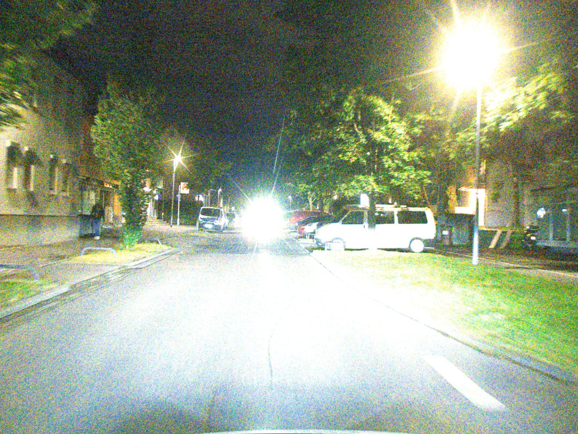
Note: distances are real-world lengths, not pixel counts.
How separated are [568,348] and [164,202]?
67.5 meters

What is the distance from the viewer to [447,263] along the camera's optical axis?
688 inches

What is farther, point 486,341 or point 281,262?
point 281,262

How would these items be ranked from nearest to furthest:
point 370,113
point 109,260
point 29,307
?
point 29,307, point 109,260, point 370,113

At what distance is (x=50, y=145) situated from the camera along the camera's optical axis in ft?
75.9

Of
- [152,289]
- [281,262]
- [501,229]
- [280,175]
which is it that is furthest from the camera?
[280,175]

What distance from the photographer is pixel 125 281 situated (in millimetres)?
13198

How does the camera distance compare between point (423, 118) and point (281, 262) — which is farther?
point (423, 118)

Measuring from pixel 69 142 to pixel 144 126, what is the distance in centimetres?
700

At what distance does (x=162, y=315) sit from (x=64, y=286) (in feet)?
11.8

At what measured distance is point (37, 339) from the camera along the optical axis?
23.3 ft

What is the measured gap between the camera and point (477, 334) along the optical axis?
24.4ft

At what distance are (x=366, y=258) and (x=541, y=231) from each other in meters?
15.9

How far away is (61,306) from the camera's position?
31.6 feet

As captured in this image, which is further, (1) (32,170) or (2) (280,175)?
(2) (280,175)

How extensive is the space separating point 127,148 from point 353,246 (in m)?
9.85

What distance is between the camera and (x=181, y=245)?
2808 cm

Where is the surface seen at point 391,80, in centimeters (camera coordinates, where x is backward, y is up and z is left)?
(-2127, 474, -373)

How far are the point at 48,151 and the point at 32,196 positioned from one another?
2352mm

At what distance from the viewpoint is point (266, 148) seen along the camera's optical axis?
77.4ft

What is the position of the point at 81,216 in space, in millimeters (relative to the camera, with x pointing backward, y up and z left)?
(-31703, 36, 11343)

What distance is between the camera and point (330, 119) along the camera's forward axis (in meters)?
25.3

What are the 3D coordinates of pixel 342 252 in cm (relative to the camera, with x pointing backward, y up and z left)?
(-2231, -129, -205)
